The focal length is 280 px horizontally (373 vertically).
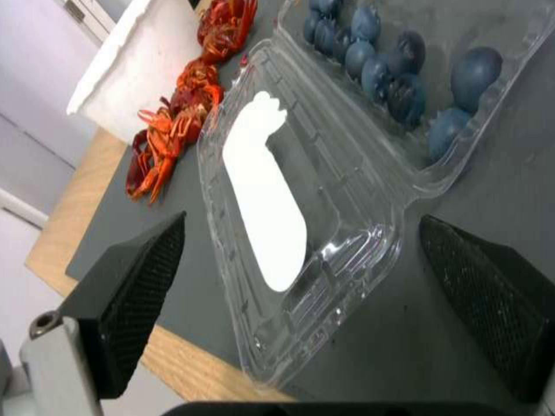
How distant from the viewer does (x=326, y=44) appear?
0.21 metres

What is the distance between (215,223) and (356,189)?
0.399ft

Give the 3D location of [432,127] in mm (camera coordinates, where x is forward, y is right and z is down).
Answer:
(133, 74, -29)

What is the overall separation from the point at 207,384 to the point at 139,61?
0.32 m

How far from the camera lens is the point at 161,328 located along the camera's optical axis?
22.0 cm

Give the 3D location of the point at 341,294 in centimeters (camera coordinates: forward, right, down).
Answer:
(14.0, 3.2, 3.2)

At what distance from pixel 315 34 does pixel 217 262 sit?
0.15 m

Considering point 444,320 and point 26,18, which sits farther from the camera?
point 26,18

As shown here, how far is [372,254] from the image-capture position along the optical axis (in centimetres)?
13.7

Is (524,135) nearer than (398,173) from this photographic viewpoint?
Yes

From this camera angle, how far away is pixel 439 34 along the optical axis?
0.548 ft

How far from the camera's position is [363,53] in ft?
0.56

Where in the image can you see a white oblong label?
[262, 189]

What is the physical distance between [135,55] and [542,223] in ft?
1.32

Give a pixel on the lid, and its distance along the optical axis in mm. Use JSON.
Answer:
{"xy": [324, 243], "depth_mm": 154}

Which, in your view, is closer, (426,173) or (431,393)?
(431,393)

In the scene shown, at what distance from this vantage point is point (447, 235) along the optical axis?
0.328 feet

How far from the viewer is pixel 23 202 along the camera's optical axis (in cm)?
66.8

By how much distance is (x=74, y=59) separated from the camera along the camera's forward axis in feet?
2.59
